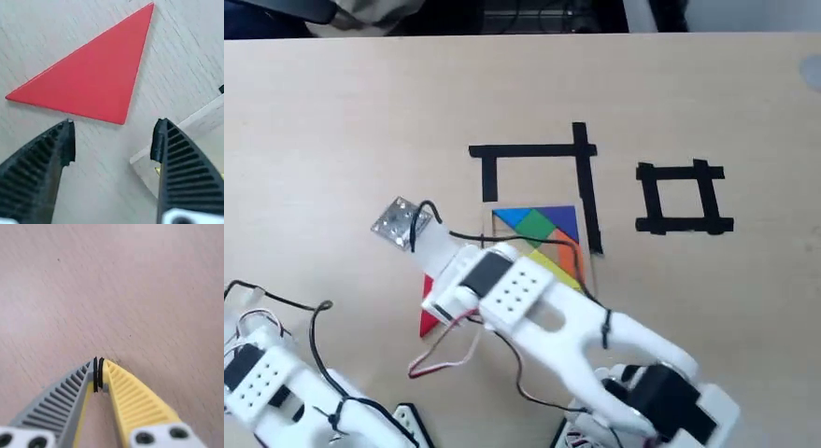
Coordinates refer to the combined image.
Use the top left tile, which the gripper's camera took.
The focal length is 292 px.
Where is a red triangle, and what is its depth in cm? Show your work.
Position in the image: (89, 73)
Edge pixels: (78, 49), (125, 121)
Apparent span = √((125 - 78)² + (121 - 49)²) = 86 px
Real span ≈ 4.9 cm
Distance = focal length · real span / apparent span = 292 · 4.9 / 86 = 16.6 cm
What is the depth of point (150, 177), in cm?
17.3
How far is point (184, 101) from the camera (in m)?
0.168
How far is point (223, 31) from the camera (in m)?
0.163
